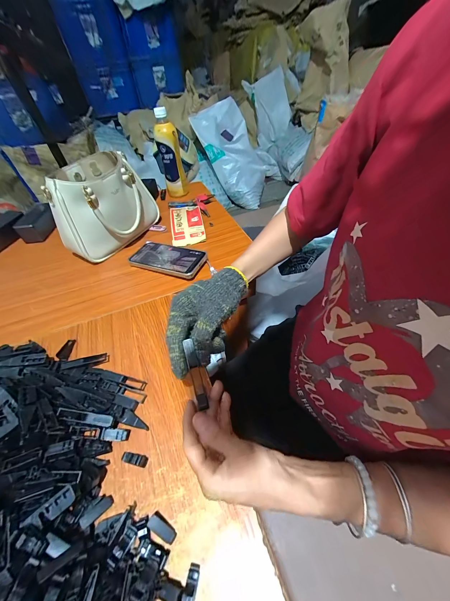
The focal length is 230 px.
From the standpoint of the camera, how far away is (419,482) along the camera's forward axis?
22.3cm

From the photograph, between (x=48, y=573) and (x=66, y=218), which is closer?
(x=48, y=573)

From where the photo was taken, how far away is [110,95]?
1680mm

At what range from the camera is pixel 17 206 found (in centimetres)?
142.9

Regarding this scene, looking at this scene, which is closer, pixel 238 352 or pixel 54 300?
pixel 54 300

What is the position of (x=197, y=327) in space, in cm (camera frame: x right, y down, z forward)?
(-3.4, 3.3, 28.2)

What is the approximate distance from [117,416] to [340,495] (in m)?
0.259

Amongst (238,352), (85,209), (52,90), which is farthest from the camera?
(52,90)

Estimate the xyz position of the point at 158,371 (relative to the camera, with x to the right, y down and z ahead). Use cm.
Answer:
(-9.9, 10.6, 34.6)

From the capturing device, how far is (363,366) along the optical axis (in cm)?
21.1

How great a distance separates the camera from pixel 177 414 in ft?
1.000

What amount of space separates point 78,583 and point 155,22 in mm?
2645

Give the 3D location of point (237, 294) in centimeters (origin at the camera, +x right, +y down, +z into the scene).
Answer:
(1.7, -0.7, 30.3)

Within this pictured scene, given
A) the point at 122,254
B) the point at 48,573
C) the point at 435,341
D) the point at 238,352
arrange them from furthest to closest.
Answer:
the point at 238,352
the point at 122,254
the point at 48,573
the point at 435,341

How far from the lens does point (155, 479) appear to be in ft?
0.854

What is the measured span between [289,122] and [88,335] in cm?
231.0

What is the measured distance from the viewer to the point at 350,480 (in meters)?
0.219

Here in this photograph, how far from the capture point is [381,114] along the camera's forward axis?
17.7 centimetres

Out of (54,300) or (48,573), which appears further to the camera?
(54,300)

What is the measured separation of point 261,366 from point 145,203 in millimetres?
465

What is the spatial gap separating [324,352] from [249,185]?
1.750m

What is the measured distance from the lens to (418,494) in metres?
0.217

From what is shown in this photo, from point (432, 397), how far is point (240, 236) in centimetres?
46.4
